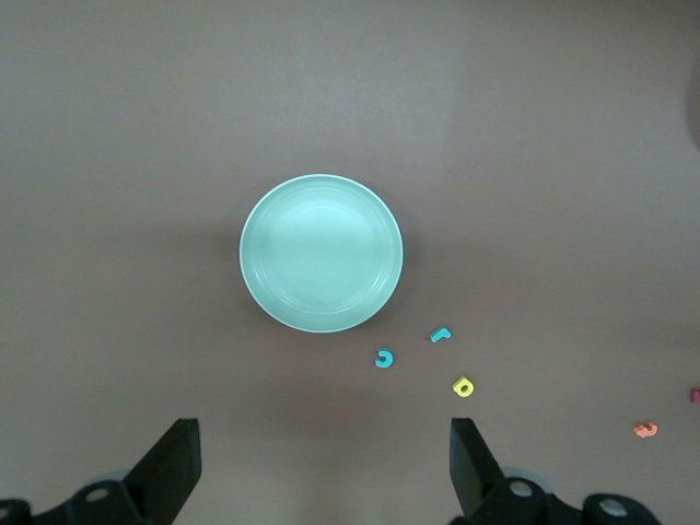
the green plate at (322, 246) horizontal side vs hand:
Left
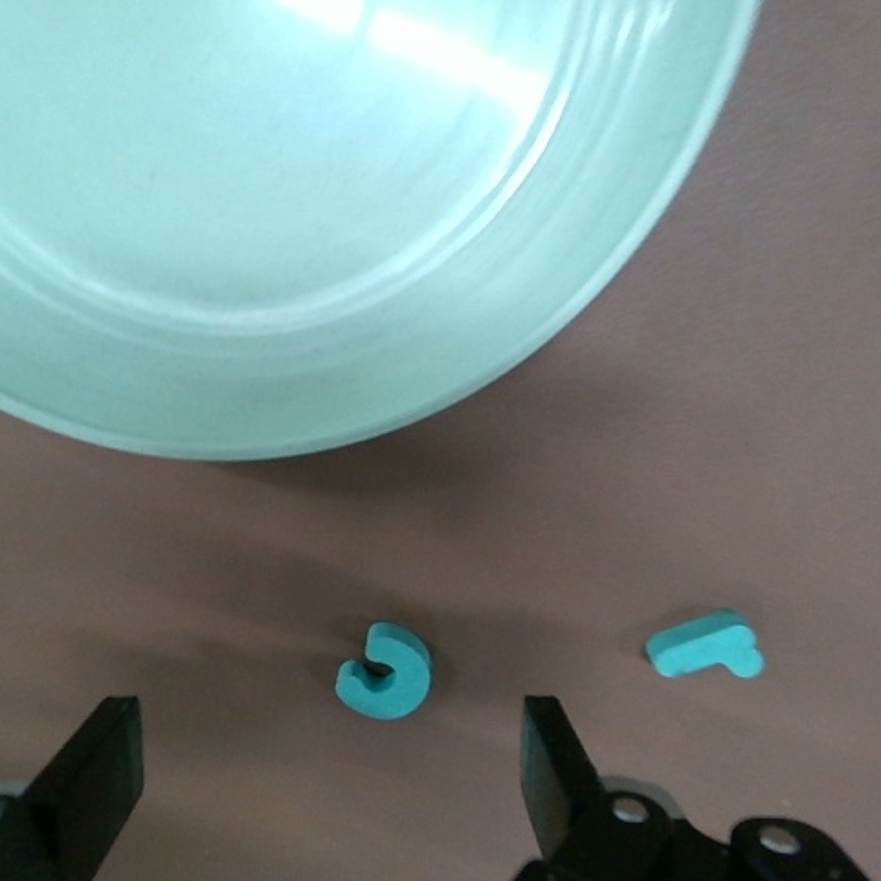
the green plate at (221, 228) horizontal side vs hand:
Left
